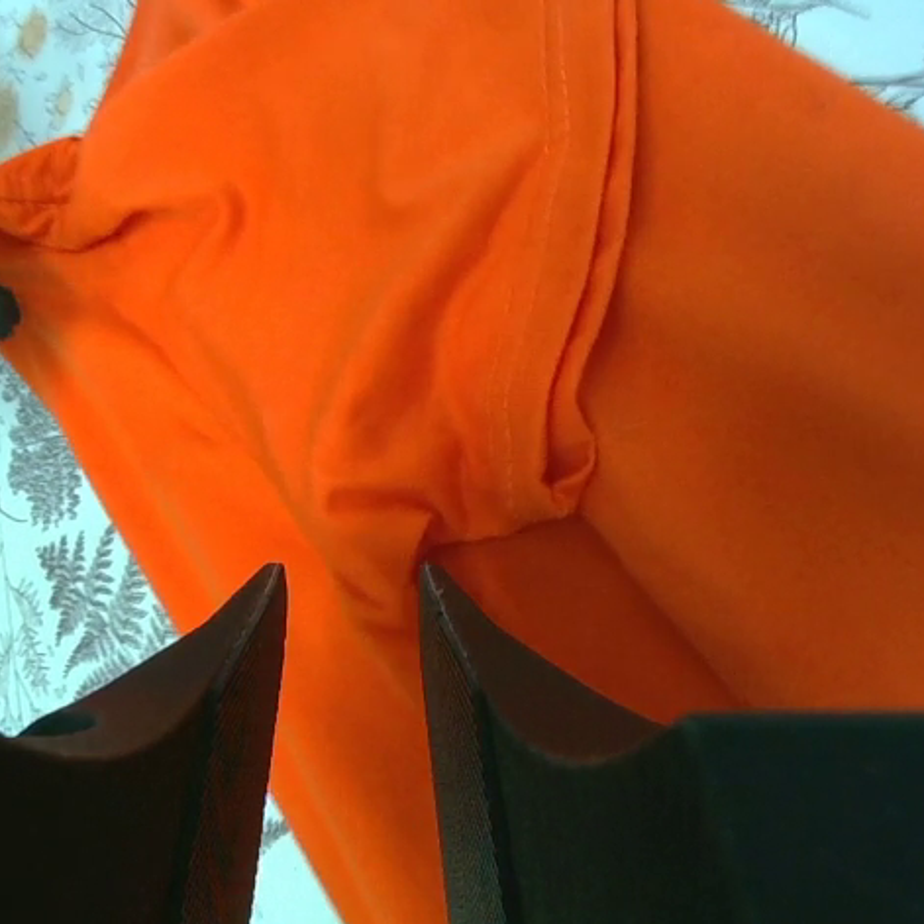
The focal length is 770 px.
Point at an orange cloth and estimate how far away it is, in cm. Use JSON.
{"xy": [564, 299], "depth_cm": 15.7}
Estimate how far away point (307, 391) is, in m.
0.192
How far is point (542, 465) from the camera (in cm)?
15.8
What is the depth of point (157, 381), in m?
0.230
